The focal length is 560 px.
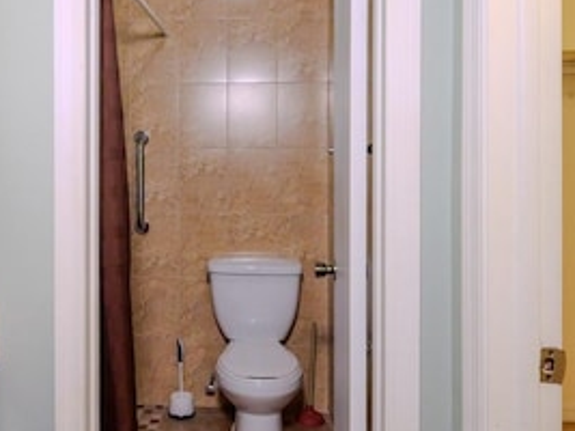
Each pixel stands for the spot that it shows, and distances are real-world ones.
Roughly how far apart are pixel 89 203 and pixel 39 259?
155 mm

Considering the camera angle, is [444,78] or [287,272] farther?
[287,272]

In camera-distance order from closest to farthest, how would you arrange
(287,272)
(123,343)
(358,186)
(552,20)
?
(552,20)
(358,186)
(123,343)
(287,272)

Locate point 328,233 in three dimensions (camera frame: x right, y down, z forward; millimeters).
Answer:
(169, 80, 2770)

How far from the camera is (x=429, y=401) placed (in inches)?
45.8

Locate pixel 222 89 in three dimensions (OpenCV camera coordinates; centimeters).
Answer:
(-32, -60, 265)

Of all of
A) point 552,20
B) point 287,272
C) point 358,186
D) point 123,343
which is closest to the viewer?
point 552,20

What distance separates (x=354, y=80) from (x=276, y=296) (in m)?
1.53

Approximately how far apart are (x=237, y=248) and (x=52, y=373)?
1.63m

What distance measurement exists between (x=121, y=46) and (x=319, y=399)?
1944 mm

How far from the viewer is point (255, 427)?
7.51ft

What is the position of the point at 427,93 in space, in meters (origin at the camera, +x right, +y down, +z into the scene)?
(0.25, -0.23, 1.12)

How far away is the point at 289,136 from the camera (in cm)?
270

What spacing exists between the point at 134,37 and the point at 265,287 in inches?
52.7

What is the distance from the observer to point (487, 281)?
40.0 inches

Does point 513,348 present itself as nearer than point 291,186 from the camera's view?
Yes

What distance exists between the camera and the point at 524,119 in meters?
0.99

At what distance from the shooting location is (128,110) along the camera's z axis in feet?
8.60

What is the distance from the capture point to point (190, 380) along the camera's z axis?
2775 mm

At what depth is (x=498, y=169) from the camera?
100 centimetres

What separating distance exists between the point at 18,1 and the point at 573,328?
8.80 ft

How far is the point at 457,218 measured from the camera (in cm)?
111

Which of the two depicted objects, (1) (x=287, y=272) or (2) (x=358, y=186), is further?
(1) (x=287, y=272)
